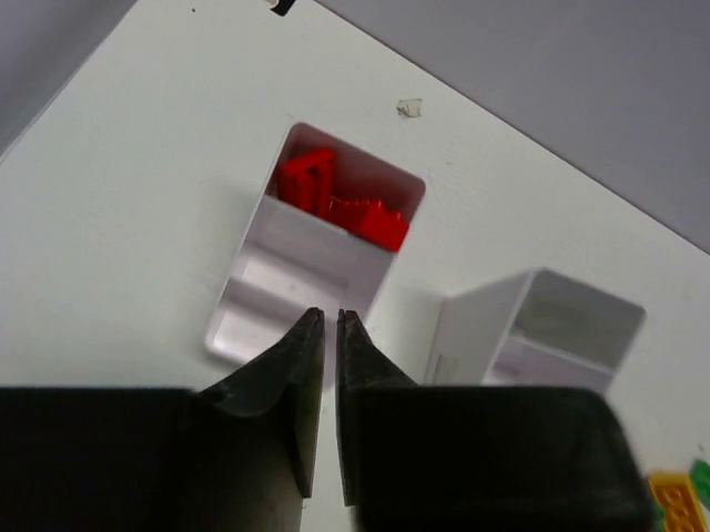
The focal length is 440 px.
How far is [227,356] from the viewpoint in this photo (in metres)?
0.349

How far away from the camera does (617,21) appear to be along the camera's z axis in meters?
0.336

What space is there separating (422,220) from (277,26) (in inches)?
9.36

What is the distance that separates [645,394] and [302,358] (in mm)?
489

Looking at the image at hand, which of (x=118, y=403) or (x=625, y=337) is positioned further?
(x=625, y=337)

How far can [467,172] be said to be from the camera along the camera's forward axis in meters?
0.447

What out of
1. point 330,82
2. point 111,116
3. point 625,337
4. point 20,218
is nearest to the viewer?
point 625,337

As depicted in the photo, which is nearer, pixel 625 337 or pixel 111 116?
pixel 625 337

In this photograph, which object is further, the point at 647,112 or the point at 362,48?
the point at 362,48

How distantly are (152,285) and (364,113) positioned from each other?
25.4cm

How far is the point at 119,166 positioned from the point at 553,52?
0.388m

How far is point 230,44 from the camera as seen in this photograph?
0.408 m

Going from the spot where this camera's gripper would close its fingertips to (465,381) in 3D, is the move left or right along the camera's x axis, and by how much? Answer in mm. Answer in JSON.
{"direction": "right", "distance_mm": 93}

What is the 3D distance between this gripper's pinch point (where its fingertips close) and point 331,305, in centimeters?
23.1

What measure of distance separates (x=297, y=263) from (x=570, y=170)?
0.328 meters

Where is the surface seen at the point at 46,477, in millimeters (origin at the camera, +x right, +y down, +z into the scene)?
(-21, 14, 30)

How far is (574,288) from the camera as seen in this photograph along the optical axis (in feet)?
0.992

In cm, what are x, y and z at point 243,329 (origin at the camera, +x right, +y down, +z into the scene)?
(-8.5, 4.9, 35.8)

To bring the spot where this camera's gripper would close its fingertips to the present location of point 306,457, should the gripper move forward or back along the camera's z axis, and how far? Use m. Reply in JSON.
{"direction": "back", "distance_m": 0.052}

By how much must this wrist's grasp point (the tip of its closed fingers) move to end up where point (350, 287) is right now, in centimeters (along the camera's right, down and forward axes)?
(0.8, -0.2, 22.4)

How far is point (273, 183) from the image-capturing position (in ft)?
0.906

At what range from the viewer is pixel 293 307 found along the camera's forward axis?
36.5 centimetres

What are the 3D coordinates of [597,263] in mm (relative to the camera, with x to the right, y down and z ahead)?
(271, -7, 466)

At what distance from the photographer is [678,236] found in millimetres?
503

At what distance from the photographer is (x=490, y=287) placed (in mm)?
334

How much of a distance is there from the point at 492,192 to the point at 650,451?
30.9 centimetres

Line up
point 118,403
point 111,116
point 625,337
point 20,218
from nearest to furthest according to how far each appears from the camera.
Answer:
point 118,403 → point 625,337 → point 20,218 → point 111,116
